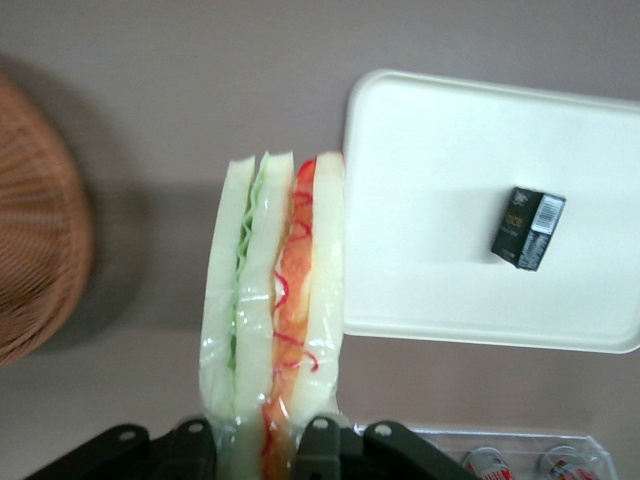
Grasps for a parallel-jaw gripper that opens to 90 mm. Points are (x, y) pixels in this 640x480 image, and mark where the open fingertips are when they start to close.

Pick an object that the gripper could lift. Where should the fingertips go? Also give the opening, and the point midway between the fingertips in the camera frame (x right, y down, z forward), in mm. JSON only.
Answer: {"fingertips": [[490, 258], [556, 192]], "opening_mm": 90, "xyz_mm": [201, -19, 388]}

